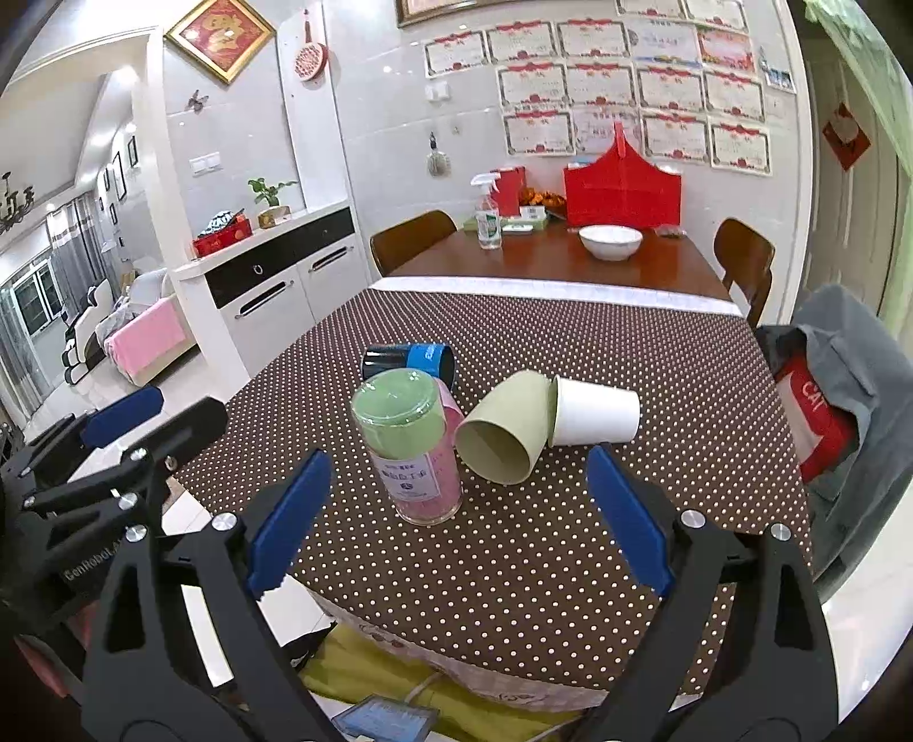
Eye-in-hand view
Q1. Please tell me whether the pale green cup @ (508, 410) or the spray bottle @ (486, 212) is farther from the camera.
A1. the spray bottle

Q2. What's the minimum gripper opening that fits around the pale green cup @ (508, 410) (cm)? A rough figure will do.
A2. 7 cm

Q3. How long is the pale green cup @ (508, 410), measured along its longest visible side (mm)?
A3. 118 mm

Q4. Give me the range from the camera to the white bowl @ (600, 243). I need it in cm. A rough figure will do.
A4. 77 cm

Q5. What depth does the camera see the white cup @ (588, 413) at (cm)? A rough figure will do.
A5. 32 cm

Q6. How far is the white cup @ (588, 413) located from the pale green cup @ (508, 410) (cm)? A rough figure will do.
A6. 8 cm

